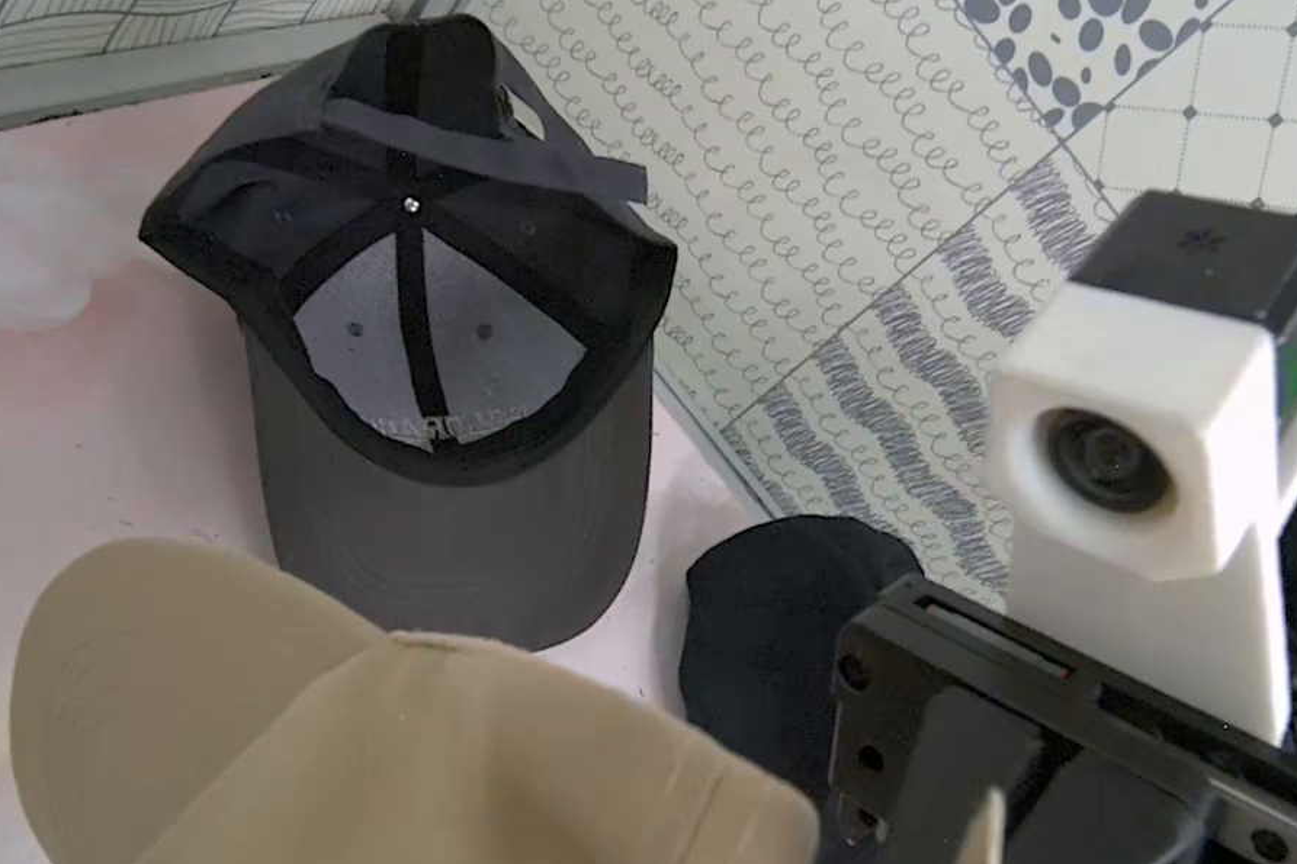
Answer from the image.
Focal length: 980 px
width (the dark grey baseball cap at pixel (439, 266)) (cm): 20
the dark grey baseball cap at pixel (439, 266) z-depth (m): 0.51
